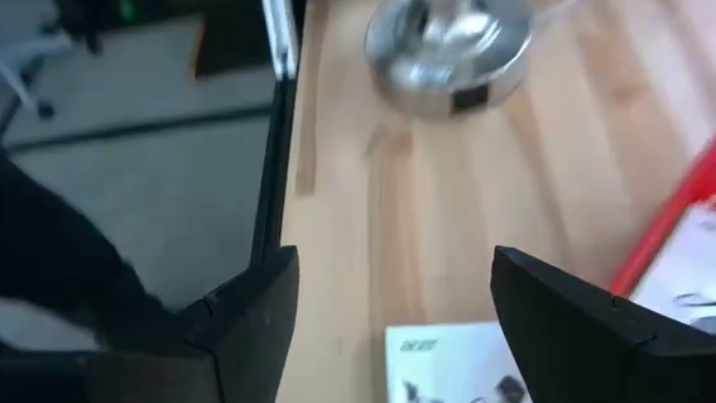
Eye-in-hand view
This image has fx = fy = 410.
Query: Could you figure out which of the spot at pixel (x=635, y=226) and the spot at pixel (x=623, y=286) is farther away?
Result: the spot at pixel (x=635, y=226)
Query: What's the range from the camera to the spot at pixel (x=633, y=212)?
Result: 0.249 metres
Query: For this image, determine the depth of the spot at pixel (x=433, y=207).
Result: 0.280 metres
